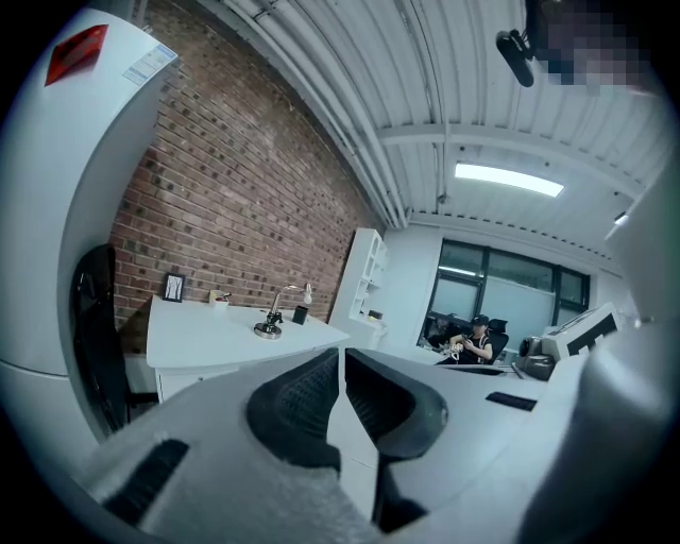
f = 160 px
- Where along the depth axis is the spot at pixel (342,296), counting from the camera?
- 2.013 m from the camera.
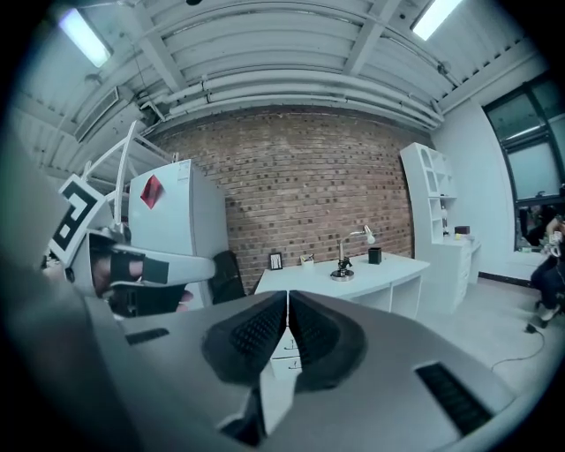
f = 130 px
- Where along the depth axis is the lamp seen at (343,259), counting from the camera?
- 0.798 m from the camera.
